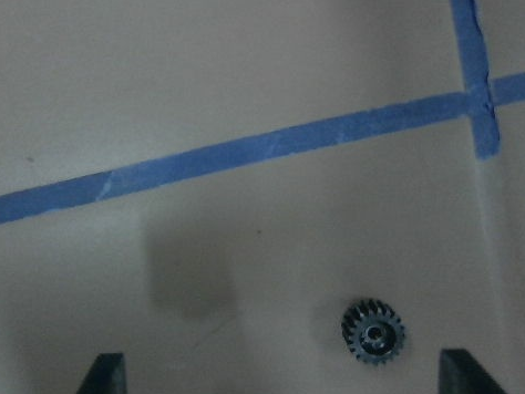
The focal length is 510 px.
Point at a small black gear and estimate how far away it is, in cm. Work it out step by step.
Location: (372, 330)
Edges: (358, 302), (388, 360)
Span in the image = sqrt((388 - 358)**2 + (360 - 302)**2) = 65 px
Actual span ~ 2.4 cm
Distance = focal length * actual span / span in the image = 510 * 2.4 / 65 = 18.8 cm
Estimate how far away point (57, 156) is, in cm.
18.6
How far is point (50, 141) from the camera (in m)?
0.18
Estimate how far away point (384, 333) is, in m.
0.19
